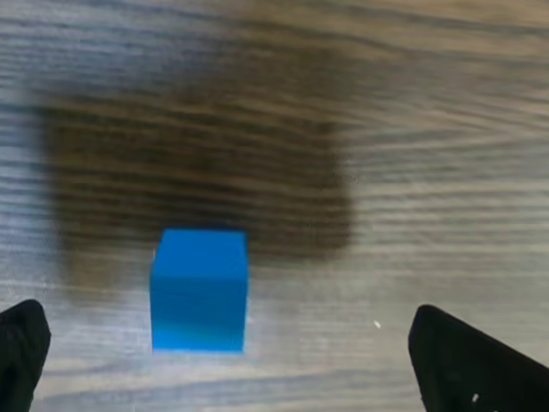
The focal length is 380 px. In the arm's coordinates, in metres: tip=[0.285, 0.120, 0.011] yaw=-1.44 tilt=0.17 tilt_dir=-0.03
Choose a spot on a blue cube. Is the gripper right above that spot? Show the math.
Blue cube: pixel (199, 290)
Spot straight below the gripper: (225, 322)
Offset right in the picture: about -0.007 m
Offset up in the picture: about 0.010 m
Picture right, in the arm's axes = (cos(yaw), sin(yaw)) = (cos(-1.44), sin(-1.44)) = (0.130, -0.991)
Picture up, in the arm's axes = (-sin(yaw), cos(yaw)) = (0.991, 0.130)
Move = offset right * picture right + offset up * picture up = -0.007 * (0.130, -0.991) + 0.010 * (0.991, 0.130) = (0.009, 0.008) m
Goal = tip + move = (0.285, 0.120) + (0.009, 0.008) = (0.294, 0.128) m
Length of the move = sqrt(0.009^2 + 0.008^2) = 0.012 m
Lined up (within 0.02 m)? 0.012 < 0.02, so yes
